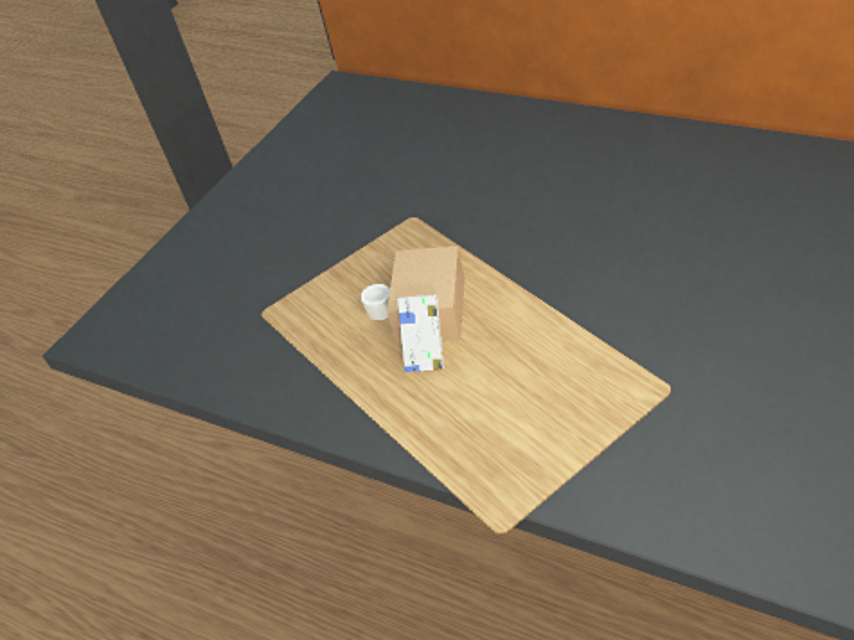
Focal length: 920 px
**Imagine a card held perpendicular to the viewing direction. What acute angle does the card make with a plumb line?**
44 deg

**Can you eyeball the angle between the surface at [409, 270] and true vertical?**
90 deg

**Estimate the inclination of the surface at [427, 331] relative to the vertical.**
37 deg

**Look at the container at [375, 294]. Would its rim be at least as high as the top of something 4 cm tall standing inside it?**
no

